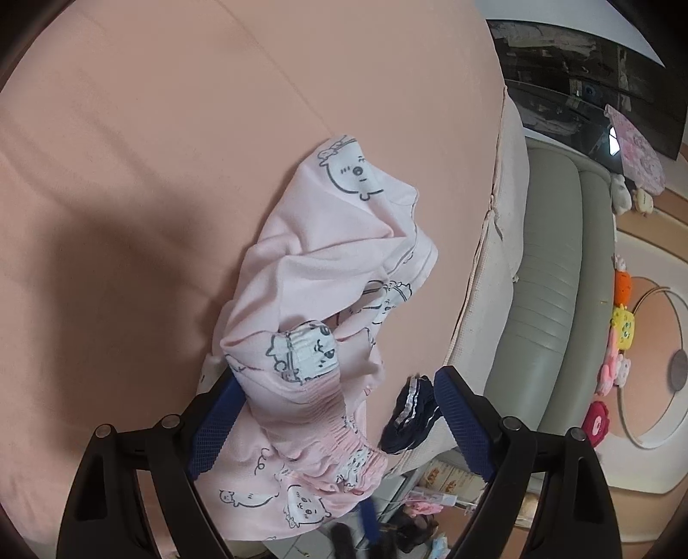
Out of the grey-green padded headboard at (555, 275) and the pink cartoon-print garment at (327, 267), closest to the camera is the pink cartoon-print garment.
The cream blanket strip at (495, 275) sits 613 mm from the camera.
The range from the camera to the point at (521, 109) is 1162 mm.
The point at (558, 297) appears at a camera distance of 742 mm.
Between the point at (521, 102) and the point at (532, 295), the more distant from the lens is the point at (521, 102).
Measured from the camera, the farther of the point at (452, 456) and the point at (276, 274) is the point at (452, 456).
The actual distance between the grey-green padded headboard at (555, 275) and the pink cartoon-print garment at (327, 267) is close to 1072 mm.
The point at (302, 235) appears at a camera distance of 112 mm.
